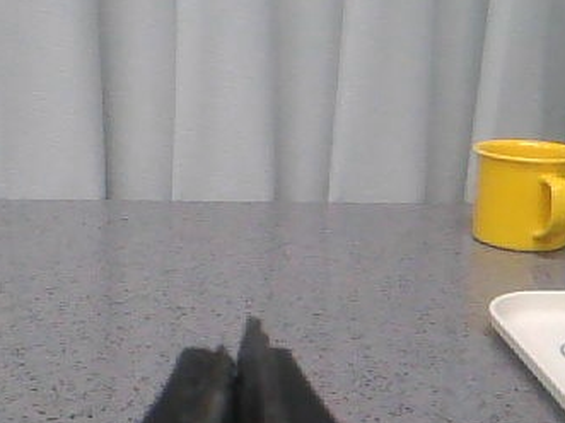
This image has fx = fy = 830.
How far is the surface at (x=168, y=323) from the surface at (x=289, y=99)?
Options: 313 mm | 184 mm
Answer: 313 mm
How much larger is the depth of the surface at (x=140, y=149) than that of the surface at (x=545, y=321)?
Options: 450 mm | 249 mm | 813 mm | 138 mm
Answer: 249 mm
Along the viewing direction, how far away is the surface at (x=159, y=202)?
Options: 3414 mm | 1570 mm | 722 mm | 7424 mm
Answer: 722 mm
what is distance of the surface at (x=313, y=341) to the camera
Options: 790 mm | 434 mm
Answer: 434 mm
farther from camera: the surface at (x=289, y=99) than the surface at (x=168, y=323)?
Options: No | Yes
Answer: Yes
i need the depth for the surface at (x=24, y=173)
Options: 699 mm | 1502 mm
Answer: 699 mm
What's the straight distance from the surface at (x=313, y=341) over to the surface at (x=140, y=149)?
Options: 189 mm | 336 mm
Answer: 336 mm
